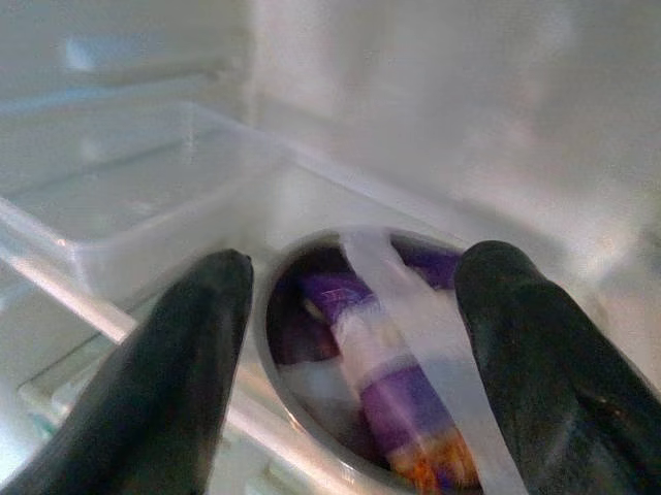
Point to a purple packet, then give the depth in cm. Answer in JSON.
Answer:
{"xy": [387, 397], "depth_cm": 13.4}

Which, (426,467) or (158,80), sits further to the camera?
(158,80)

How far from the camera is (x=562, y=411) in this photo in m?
0.06

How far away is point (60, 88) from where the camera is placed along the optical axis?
24.3 cm

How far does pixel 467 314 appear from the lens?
0.311 feet

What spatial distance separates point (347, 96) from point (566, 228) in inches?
7.43

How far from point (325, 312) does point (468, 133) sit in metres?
0.19

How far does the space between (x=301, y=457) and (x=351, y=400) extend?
25mm

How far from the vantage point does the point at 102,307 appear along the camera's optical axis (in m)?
0.16

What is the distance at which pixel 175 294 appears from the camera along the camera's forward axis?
75 mm

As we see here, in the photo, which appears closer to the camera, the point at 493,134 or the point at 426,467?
the point at 426,467

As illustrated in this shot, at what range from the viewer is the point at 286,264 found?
0.18m

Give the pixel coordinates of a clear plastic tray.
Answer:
(134, 211)

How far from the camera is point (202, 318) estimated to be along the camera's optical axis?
0.07 meters

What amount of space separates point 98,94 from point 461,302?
264mm

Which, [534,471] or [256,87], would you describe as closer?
[534,471]

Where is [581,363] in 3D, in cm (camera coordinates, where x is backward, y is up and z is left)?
(-6.0, -1.7, -3.7)

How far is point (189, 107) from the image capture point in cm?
32.5

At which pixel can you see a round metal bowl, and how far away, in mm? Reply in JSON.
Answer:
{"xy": [310, 411], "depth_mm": 143}

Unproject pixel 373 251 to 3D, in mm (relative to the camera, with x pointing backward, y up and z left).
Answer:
(-193, -3, -21)
